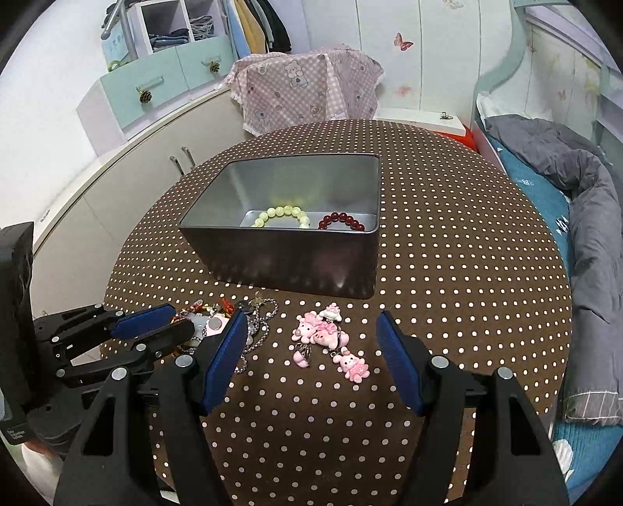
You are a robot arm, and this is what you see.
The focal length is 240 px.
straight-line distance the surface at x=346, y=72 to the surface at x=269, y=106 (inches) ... 15
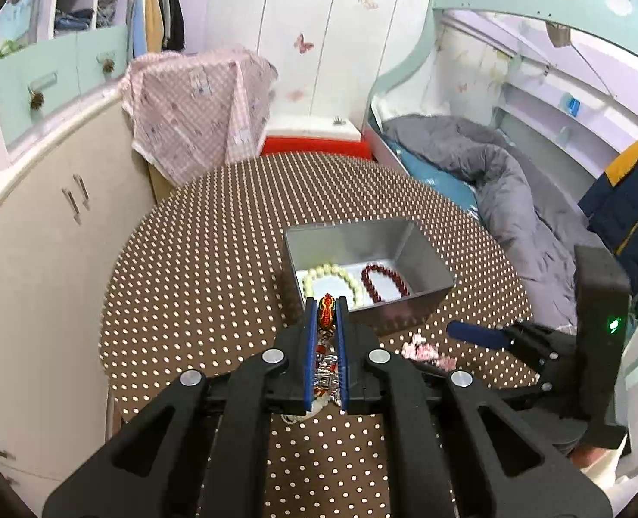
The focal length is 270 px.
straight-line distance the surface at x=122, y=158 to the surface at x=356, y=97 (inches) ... 56
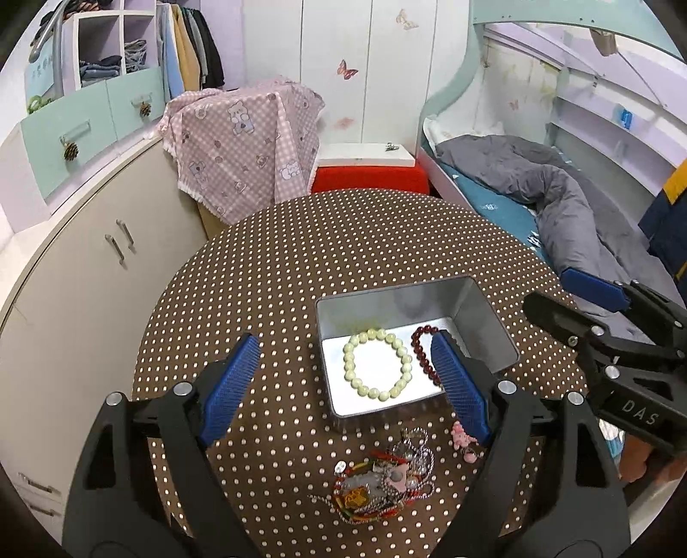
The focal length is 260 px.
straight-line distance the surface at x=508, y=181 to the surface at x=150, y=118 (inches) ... 61
